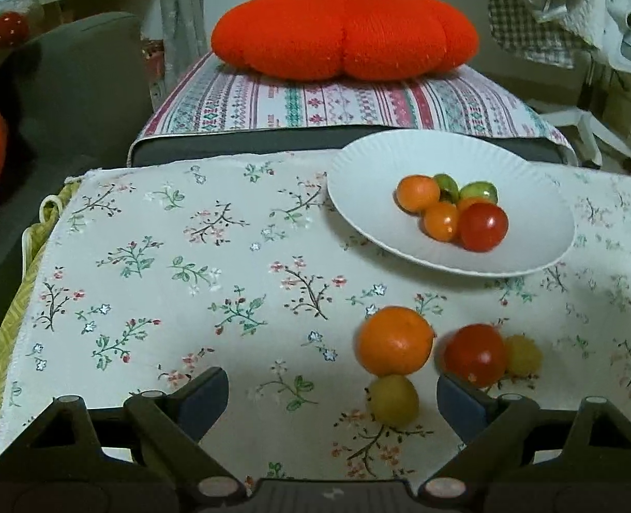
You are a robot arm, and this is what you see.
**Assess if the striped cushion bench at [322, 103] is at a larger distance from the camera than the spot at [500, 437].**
yes

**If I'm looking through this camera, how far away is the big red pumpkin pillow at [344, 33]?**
Looks like 37.7 cm.

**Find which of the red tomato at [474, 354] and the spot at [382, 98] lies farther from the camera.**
The spot at [382, 98], it's more distant.

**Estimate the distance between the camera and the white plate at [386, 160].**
Its depth is about 35.6 cm.

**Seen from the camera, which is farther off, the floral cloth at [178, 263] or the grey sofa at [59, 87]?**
The grey sofa, it's more distant.

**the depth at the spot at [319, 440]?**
18.8 cm, roughly.

